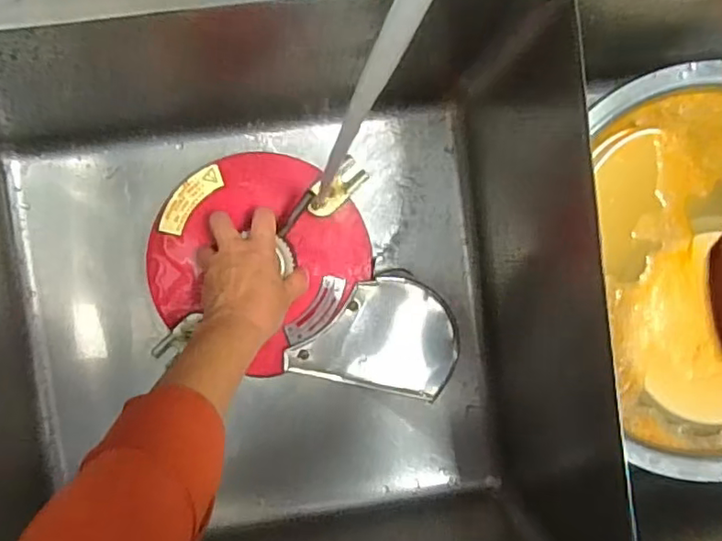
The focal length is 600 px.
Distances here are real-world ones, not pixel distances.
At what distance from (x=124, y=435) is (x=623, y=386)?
1.561 feet

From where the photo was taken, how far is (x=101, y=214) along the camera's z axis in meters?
0.660

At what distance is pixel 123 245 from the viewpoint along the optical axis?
671 mm

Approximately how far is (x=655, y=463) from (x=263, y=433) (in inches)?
16.46

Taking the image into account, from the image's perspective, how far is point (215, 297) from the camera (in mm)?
504

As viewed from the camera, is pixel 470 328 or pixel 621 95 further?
pixel 470 328

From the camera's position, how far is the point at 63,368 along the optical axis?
651 mm

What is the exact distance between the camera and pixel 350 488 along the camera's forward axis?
71.6 cm

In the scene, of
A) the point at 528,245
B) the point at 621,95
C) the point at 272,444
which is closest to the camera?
the point at 621,95

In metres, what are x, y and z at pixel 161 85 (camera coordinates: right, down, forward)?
(-0.205, -0.191, 0.621)

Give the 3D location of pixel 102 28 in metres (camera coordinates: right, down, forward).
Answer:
(-0.247, -0.231, 0.575)

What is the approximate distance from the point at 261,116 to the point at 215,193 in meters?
0.118

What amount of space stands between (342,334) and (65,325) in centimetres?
30.8

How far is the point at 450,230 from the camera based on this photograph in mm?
686

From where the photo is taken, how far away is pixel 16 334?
641 millimetres

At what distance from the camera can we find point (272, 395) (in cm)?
70.6

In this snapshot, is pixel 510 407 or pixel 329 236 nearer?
pixel 329 236

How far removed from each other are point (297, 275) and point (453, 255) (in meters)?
0.208

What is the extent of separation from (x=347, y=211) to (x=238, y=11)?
8.61 inches

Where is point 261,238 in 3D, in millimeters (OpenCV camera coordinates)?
(-90, -29, 544)

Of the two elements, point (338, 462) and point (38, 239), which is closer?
point (38, 239)

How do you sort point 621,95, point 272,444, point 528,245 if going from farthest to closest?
1. point 272,444
2. point 528,245
3. point 621,95

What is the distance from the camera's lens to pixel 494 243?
2.186 ft
